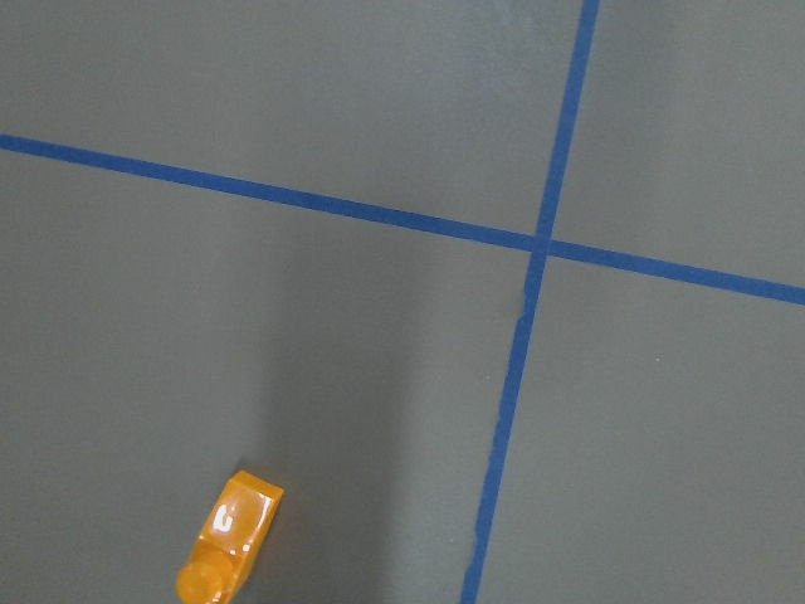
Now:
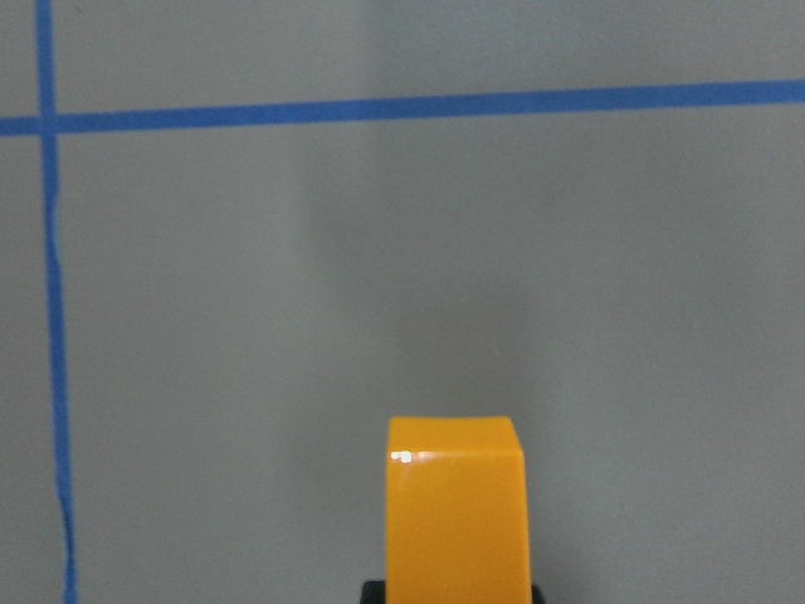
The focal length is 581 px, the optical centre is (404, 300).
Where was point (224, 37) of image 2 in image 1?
[94, 97]
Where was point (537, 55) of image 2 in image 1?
[313, 165]
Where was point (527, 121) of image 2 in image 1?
[297, 209]
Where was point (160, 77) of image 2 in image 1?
[40, 114]
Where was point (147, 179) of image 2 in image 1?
[13, 188]
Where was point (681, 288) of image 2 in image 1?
[379, 352]
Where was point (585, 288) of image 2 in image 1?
[314, 339]
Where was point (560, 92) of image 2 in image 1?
[323, 194]
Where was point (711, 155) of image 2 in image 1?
[417, 262]
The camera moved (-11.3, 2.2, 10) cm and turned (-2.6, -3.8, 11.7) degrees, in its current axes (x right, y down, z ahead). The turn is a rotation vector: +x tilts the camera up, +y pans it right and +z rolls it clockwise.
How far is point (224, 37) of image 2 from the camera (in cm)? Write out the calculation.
In image 1: (94, 97)
Lens distortion: small
With the camera's turn undone = (94, 97) rotated by (2.6, 3.8, -11.7) degrees = (102, 137)
Parallax in x = 102 - 224 = -122 px
Pixels from centre = 102 - 404 = -302 px
Depth = (focal length * move right - pixels from centre * move ahead) / parallax = (581 * (-11.3) - (-302) * 10) / (-122) = (-6565.3 - (-3020)) / (-122) = -3545.3 / (-122) = 29.1 cm
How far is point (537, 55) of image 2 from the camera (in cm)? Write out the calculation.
In image 1: (313, 165)
Lens distortion: small
With the camera's turn undone = (313, 165) rotated by (2.6, 3.8, -11.7) degrees = (323, 156)
Parallax in x = 323 - 537 = -214 px
Pixels from centre = 323 - 404 = -81 px
Depth = (focal length * move right - pixels from centre * move ahead) / parallax = (581 * (-11.3) - (-81) * 10) / (-214) = (-6565.3 - (-810)) / (-214) = -5755.3 / (-214) = 26.9 cm
